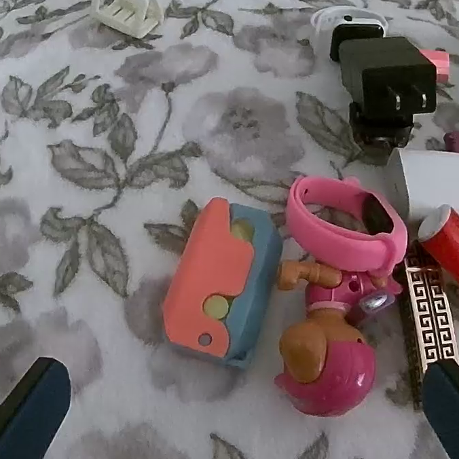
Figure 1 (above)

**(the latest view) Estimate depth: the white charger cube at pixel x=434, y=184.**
190 mm

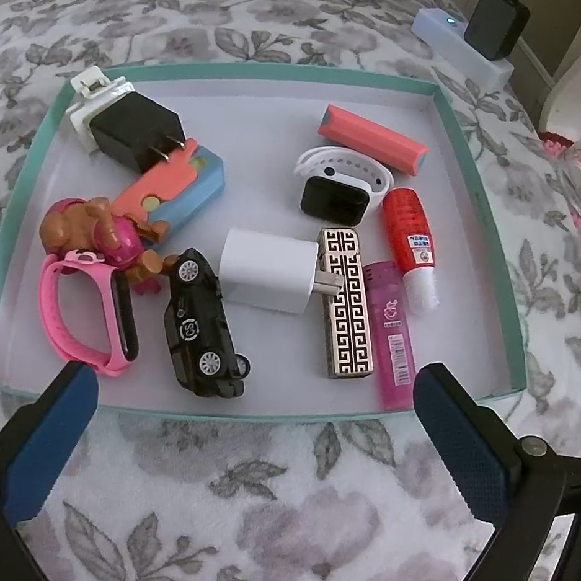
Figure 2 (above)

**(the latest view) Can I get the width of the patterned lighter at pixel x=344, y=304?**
23 mm

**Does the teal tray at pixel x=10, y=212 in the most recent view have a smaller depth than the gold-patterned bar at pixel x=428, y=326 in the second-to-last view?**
No

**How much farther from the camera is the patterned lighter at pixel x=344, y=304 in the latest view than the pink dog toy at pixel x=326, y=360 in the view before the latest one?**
43 mm

